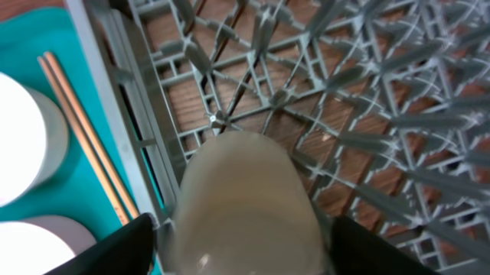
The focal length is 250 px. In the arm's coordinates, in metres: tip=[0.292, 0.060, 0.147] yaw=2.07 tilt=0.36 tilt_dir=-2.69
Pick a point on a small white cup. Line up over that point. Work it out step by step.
Small white cup: pixel (244, 205)
Where the gripper would land: (242, 227)
Gap right in the image ~ 0.000 m
Gap up in the image ~ 0.015 m
Image right, in the arm's axes = (cos(yaw), sin(yaw)) = (cos(2.07), sin(2.07)) = (-0.479, 0.878)
Image up, in the arm's axes = (-sin(yaw), cos(yaw)) = (-0.878, -0.479)
Move = gap right * image right + gap up * image up = 0.000 * (-0.479, 0.878) + 0.015 * (-0.878, -0.479) = (-0.013, -0.007) m
New position = tip + move = (0.292, 0.060) + (-0.013, -0.007) = (0.279, 0.053) m
Distance to move = sqrt((-0.013)**2 + (-0.007)**2) = 0.015 m
Already lined up (within 0.02 m)? 0.015 < 0.02, so yes
